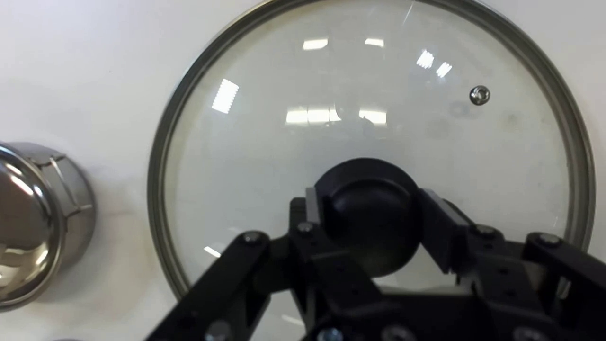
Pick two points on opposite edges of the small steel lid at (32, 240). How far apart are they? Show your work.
Real size ≈ 7.7 cm
Edges: (32, 163), (32, 299)
Size in pixels = 299 − 163 = 136 px
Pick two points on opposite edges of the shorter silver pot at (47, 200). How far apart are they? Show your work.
Real size ≈ 8.0 cm
Edges: (48, 148), (48, 285)
Size in pixels = 285 − 148 = 137 px
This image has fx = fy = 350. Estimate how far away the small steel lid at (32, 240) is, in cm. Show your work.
Depth = focal length × real size / size in pixels = 350 × 7.7 / 136 = 19.8 cm
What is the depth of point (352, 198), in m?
0.151
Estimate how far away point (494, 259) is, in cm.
10.2
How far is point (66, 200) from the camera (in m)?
0.191
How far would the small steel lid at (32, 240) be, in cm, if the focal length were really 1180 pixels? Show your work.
Depth = focal length × real size / size in pixels = 1180 × 7.7 / 136 = 66.8 cm
